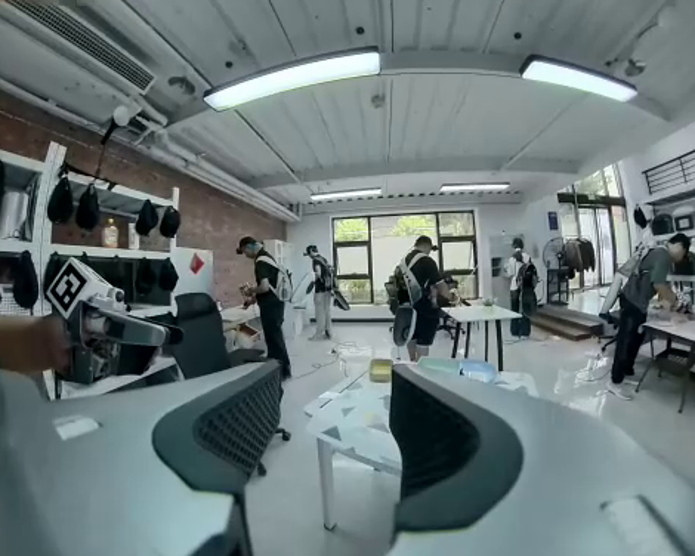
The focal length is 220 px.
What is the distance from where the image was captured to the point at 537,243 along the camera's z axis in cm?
407.0

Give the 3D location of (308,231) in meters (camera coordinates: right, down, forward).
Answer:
(-0.903, -1.070, 5.032)

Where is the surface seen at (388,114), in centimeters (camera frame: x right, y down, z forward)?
(44.4, -170.7, 199.6)

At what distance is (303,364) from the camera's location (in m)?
2.920

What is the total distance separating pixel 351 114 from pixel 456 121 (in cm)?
120.2

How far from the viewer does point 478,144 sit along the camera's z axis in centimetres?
250.2

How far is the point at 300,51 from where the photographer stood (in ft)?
3.767

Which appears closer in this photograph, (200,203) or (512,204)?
(200,203)

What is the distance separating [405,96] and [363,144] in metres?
0.979

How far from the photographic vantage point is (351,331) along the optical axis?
4.339 meters

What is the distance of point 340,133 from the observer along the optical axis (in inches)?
92.96

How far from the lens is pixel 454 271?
15.831 feet

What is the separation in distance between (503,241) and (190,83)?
17.580 ft

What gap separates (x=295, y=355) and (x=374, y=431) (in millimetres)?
2797

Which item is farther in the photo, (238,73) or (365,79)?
(365,79)

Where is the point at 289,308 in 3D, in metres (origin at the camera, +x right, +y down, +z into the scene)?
(-1.098, 0.581, 4.150)

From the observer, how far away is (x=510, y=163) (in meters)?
2.560

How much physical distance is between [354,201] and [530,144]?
3.501 metres

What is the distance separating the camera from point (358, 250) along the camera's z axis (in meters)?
4.883

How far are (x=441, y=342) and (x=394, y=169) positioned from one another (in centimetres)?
279.5

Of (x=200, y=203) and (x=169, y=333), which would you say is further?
(x=200, y=203)

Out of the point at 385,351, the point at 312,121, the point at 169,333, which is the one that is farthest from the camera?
the point at 385,351

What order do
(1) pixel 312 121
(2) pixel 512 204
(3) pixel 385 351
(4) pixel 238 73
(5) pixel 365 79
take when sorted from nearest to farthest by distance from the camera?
1. (4) pixel 238 73
2. (5) pixel 365 79
3. (1) pixel 312 121
4. (3) pixel 385 351
5. (2) pixel 512 204
